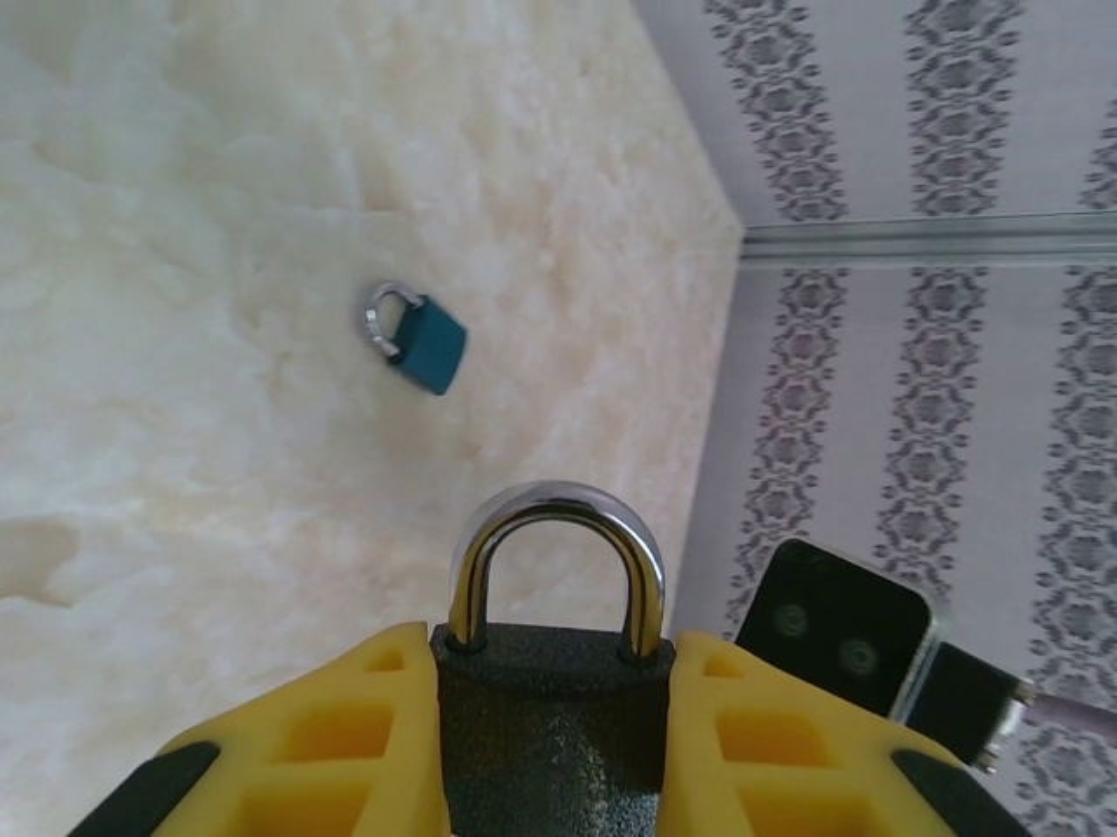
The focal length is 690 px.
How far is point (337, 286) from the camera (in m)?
0.288
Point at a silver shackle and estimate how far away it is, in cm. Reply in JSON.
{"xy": [580, 504], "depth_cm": 8.0}
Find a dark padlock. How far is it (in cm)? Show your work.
Pixel: (552, 714)
Endpoints: (435, 659), (672, 659)
Span in the image = 672 − 435 = 237 px
Physical span ≈ 2.9 cm
Distance from the camera = focal length × physical span ÷ span in the image = 690 × 2.9 ÷ 237 = 8.4 cm
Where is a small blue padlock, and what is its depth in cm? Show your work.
Pixel: (424, 349)
Endpoints: (393, 366), (436, 302)
Span in the image = √((436 − 393)² + (366 − 302)²) = 77 px
Physical span ≈ 3.6 cm
Distance from the camera = focal length × physical span ÷ span in the image = 690 × 3.6 ÷ 77 = 32.3 cm
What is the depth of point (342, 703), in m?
0.072
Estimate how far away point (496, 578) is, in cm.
41.3
